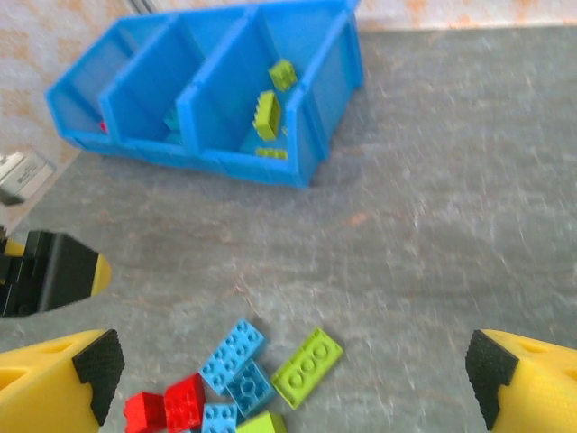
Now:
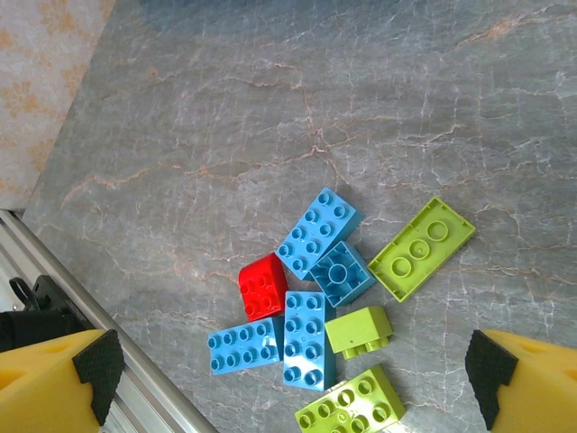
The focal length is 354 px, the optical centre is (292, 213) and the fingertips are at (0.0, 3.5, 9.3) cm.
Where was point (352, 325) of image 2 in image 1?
[257, 430]
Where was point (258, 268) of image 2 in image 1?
[182, 386]
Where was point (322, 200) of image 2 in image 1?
[239, 328]
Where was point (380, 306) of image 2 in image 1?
[279, 414]
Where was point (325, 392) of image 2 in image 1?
out of view
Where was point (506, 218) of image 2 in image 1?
[362, 343]
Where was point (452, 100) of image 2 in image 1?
[329, 261]
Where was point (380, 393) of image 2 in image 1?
out of view
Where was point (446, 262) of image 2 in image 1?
[325, 375]
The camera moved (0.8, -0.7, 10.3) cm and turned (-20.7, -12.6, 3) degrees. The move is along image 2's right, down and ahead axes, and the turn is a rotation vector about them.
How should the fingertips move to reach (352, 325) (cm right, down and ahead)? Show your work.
Same point in image 1: (257, 430)
Lens distortion: small
With the camera's turn undone = (257, 430) rotated by (20.7, 12.6, -3) degrees = (342, 280)
Disparity in y = 280 − 325 = -45 px
Pixels from centre = 280 − 213 = 67 px
Depth = (focal length × move down − pixels from centre × move ahead) / disparity = (354 × (-0.7) − 67 × 10.3) / (-45) = (-247.8 − 690.1) / (-45) = -937.9 / (-45) = 20.8 cm
Right of the camera = (x − centre x) × depth / focal length = (352 − 292) × 20.8 / 354 = 3.5 cm
Down from the camera = (y − centre y) × depth / focal length = (325 − 213) × 20.8 / 354 = 6.6 cm
Offset = (right, down, depth) − fingertips = (3.5, 6.6, 20.8) − (0.0, 3.5, 9.3) = (3.5, 3.1, 11.5) cm
Is that point where the fingertips would close? no
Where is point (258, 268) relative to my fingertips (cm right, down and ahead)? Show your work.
Same point in image 1: (182, 386)
Lens distortion: small, but the shift is too small to rely on once the turn is undone
Estimated depth ≈ 27.5 cm
Right of the camera = (x − centre x) × depth / focal length = (258 − 292) × 27.5 / 354 = -2.6 cm
Down from the camera = (y − centre y) × depth / focal length = (268 − 213) × 27.5 / 354 = 4.3 cm
Offset = (right, down, depth) − fingertips = (-2.6, 4.3, 27.5) − (0.0, 3.5, 9.3) = (-2.6, 0.8, 18.2) cm
Is that point where the fingertips would close? no
